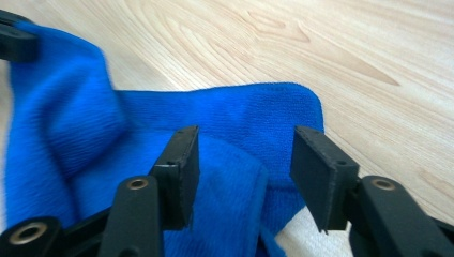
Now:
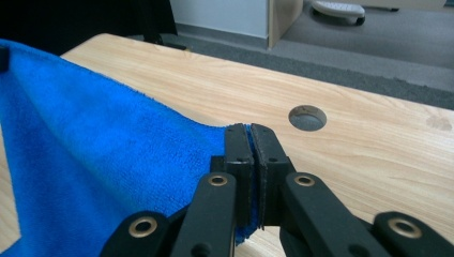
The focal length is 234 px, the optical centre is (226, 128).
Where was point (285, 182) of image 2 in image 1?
on the gripper
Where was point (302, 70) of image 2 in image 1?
out of view
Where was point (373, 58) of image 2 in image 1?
out of view
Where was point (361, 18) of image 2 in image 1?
out of view
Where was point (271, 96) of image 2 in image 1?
out of view
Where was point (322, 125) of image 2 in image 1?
out of view
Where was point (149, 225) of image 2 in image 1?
on the gripper
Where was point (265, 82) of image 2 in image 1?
out of view
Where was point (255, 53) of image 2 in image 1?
out of view
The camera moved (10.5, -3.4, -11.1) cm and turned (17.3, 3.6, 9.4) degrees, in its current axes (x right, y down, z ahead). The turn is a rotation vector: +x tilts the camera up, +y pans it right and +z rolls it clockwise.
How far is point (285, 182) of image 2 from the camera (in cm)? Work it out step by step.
In image 1: it moves with the camera, so can't triangulate
Estimated depth ≈ 7.0 cm
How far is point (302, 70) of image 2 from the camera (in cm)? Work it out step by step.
In image 1: out of view, so can't triangulate
Estimated depth ≈ 133.7 cm
